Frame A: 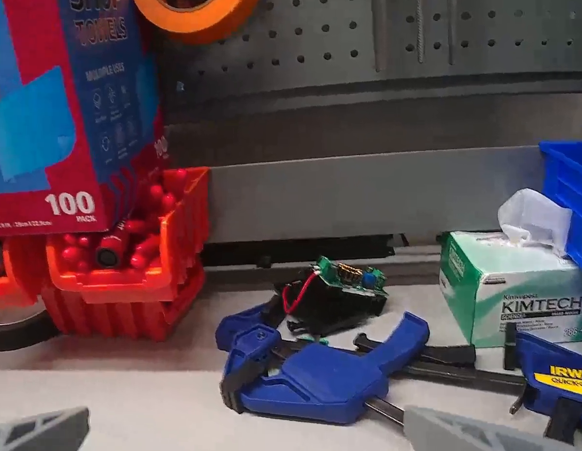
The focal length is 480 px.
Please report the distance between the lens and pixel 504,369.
38.8cm
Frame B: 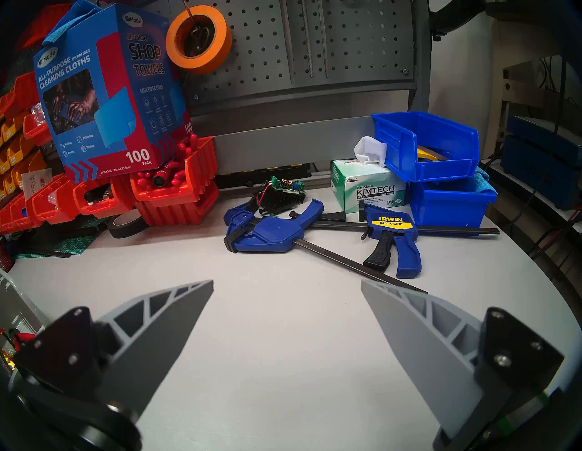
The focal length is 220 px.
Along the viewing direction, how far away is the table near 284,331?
23.6cm
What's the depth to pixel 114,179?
32.9cm
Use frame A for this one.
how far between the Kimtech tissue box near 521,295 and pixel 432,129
18.8cm
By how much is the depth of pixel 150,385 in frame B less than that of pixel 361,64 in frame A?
40.5cm
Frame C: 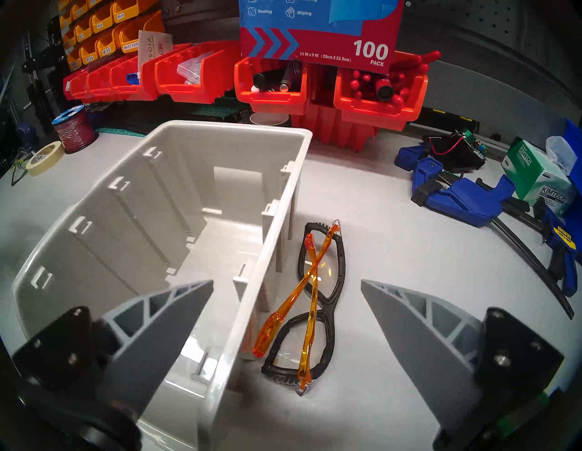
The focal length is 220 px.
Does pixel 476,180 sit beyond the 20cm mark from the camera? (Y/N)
Y
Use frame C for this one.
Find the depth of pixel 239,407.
15.8cm
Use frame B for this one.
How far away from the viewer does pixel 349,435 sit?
14.6cm
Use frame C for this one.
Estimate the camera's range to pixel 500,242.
25.4cm
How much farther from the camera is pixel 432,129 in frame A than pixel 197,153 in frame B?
13.8cm
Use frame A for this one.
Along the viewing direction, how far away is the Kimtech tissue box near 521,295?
40.0cm
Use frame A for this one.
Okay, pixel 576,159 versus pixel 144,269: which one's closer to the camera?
Pixel 144,269
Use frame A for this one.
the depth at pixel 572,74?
45.5cm
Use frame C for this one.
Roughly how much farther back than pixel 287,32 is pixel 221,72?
11.6cm
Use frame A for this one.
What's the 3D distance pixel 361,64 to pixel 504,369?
30.6cm
